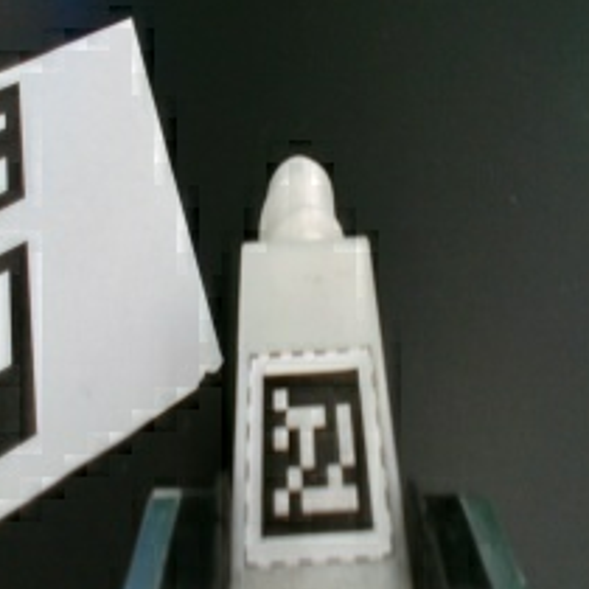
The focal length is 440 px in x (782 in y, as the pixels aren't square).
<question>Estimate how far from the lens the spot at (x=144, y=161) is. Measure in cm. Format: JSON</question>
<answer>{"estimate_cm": 17.0}</answer>
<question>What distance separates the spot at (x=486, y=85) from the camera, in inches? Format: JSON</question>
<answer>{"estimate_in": 7.2}</answer>
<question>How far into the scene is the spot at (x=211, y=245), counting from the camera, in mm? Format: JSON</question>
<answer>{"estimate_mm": 151}</answer>
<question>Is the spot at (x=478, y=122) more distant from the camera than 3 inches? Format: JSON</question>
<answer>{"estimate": true}</answer>
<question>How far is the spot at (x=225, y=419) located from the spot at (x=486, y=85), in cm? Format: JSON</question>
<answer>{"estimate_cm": 13.4}</answer>
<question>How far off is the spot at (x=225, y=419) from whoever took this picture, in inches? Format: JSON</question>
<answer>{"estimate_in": 4.9}</answer>
